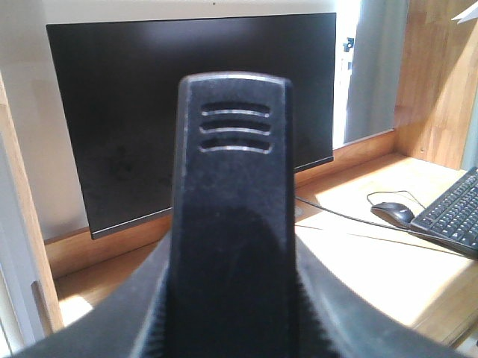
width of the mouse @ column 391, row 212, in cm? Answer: 5
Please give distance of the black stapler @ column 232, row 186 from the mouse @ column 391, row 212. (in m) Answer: 0.86
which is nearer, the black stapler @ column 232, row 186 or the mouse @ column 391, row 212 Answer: black stapler
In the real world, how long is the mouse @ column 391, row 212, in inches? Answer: 3
